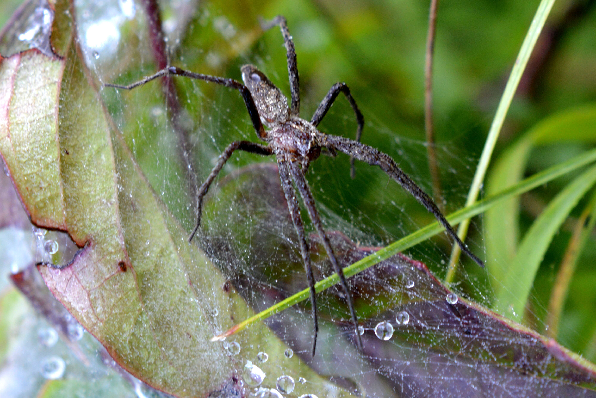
Please tell me the depth of the spider at pixel column 301, row 153 as seen from the camera.
[1] 54 millimetres
[2] 29 millimetres

[1]

